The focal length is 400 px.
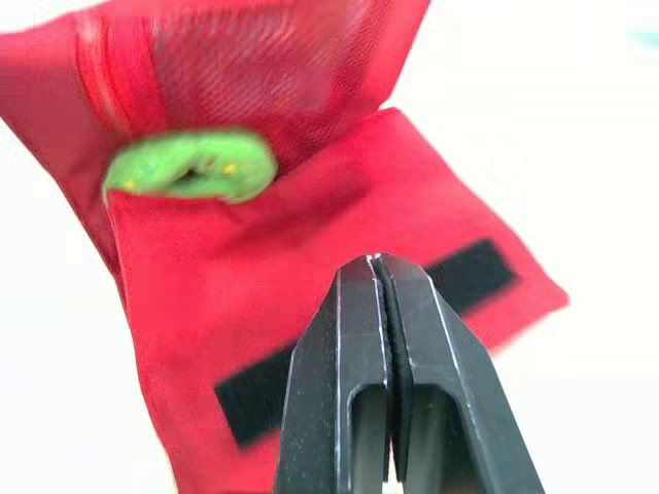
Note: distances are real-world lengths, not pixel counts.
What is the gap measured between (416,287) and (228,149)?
90mm

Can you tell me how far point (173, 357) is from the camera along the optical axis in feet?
0.390

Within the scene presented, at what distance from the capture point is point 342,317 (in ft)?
0.219

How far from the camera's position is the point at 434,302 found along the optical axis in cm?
7.0

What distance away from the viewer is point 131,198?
5.61 inches

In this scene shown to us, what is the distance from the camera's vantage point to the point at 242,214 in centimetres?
15.1

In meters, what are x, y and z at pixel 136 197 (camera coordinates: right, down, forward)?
(-0.069, -0.017, 0.142)

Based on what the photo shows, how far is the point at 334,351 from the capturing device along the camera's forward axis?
0.062 metres

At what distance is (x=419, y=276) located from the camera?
0.075 m

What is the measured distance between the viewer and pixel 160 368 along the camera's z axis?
11.7 centimetres

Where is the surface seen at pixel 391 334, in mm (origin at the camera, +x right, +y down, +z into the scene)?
(10, 15, 65)

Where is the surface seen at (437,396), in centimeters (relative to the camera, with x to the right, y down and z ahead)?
(1.5, 2.2, 5.7)

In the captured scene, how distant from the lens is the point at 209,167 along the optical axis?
0.451 ft
